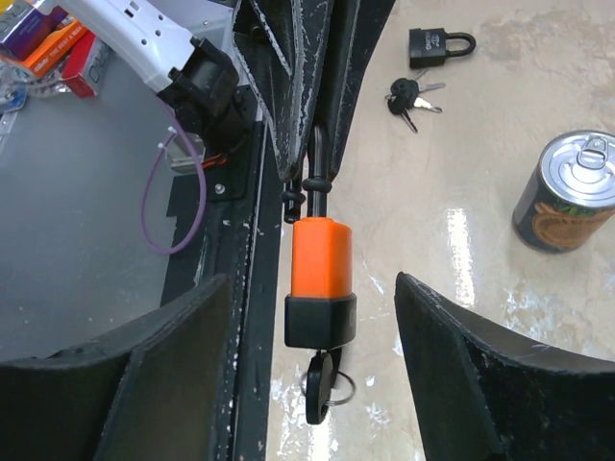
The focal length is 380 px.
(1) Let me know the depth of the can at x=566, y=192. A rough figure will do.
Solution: About 30 cm from the camera.
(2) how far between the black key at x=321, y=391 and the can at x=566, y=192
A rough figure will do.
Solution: Around 28 cm.
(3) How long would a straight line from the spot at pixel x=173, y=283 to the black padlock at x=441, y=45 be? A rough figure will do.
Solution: Close to 47 cm.
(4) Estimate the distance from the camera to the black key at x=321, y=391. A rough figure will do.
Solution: The camera is 12 cm from the black key at x=321, y=391.
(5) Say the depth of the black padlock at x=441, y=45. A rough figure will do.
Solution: About 50 cm from the camera.
